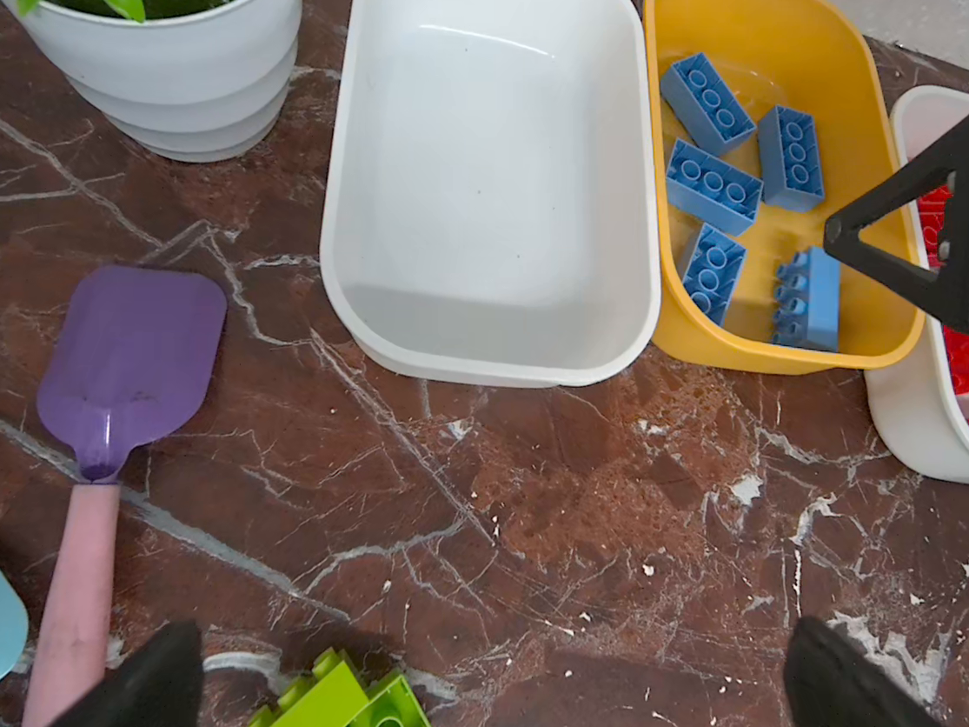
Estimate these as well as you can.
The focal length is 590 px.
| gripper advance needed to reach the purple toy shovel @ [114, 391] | 156 mm |
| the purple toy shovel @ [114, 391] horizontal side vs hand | left |
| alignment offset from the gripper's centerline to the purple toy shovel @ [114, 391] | left by 162 mm; down by 52 mm |
